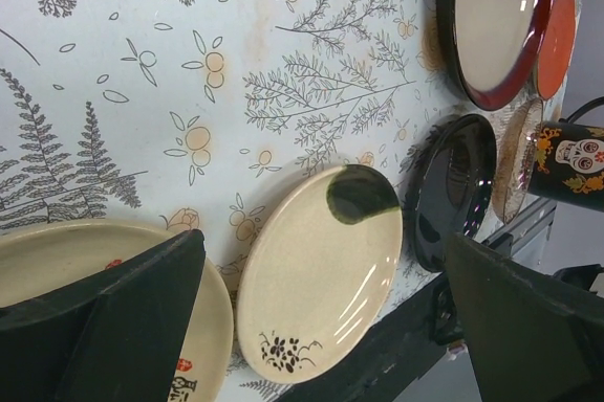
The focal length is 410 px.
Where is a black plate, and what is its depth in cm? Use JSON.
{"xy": [453, 190], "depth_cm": 39.3}
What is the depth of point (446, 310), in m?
0.458
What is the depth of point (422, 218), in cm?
35.8
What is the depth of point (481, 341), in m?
0.114
